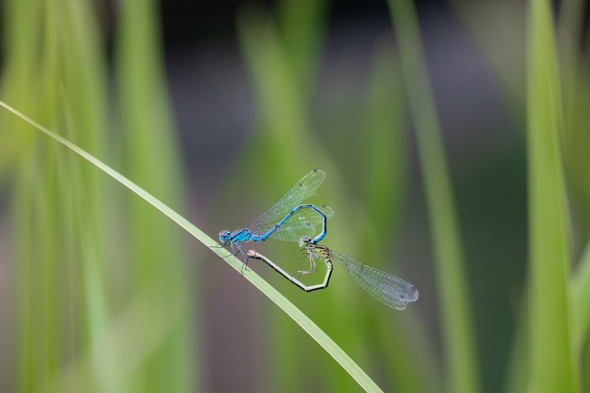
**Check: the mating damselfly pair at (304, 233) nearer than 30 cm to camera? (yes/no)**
Yes.

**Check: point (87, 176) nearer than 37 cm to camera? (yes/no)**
Yes.

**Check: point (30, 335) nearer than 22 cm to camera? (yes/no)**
Yes.

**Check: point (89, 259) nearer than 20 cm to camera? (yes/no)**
Yes.

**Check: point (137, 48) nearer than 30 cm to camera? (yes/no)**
Yes.

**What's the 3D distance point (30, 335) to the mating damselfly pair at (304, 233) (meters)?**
The segment joining point (30, 335) and the mating damselfly pair at (304, 233) has a length of 0.07 m.

